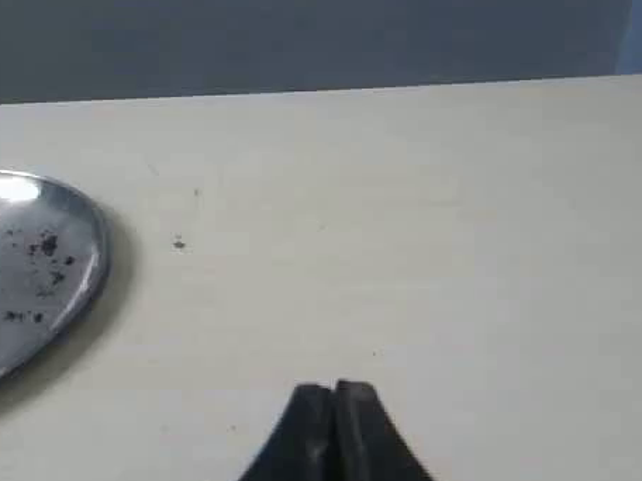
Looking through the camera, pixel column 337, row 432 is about 0.10 meters away.
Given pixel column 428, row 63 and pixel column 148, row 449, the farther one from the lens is pixel column 428, row 63.
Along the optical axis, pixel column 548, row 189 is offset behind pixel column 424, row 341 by 0.13 meters.
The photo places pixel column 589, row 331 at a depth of 0.39 meters.
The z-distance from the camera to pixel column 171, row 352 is 0.39 meters.
